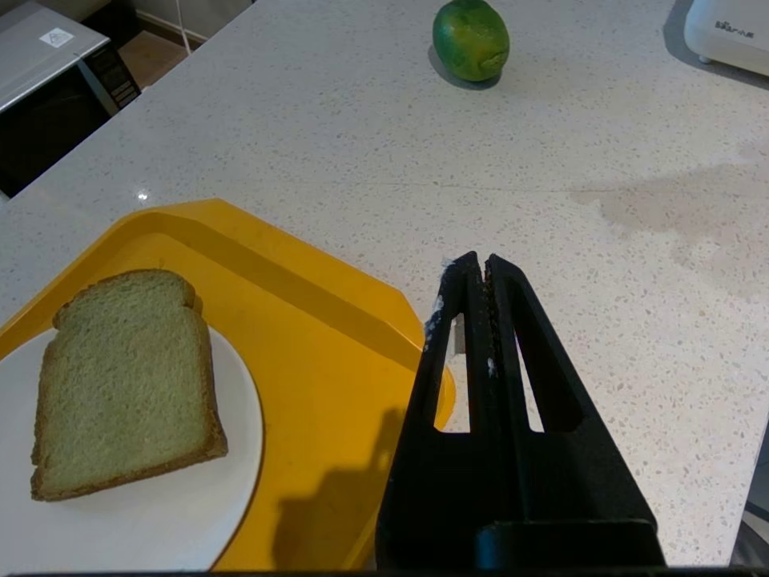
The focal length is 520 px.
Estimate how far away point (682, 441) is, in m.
0.33
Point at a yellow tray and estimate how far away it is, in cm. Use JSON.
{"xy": [305, 320], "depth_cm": 37.7}
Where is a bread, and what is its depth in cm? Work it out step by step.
Pixel: (125, 381)
Endpoints: (38, 394), (213, 367)
Apparent span = √((213 − 38)² + (394 − 367)²) = 177 px
Physical span ≈ 11.2 cm
Depth = focal length × physical span / apparent span = 520 × 11.2 / 177 = 32.9 cm
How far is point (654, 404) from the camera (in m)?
0.34
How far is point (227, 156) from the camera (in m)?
0.46
